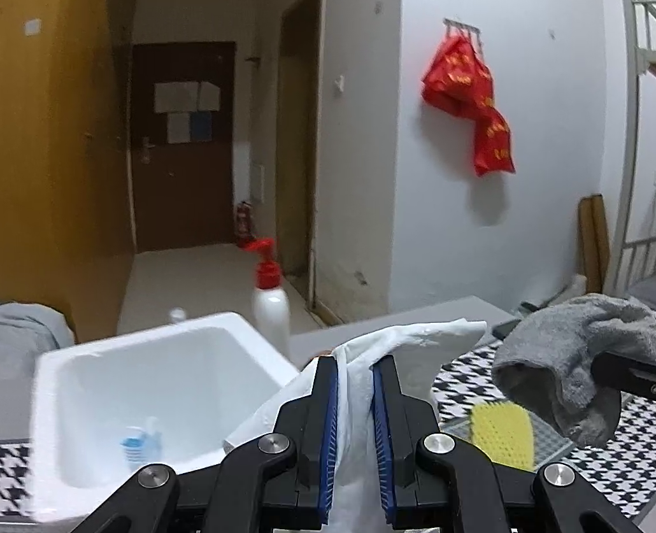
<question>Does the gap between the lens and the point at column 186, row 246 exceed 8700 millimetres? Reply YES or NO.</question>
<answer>NO</answer>
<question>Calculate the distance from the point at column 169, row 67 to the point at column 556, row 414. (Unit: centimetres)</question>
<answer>397.8 centimetres</answer>
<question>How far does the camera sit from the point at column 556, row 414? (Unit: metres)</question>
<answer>0.174 metres</answer>
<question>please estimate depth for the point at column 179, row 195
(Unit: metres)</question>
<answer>3.634 metres</answer>
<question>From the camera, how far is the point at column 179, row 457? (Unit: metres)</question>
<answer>0.312 metres</answer>
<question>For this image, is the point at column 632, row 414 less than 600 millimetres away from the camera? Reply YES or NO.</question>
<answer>YES</answer>
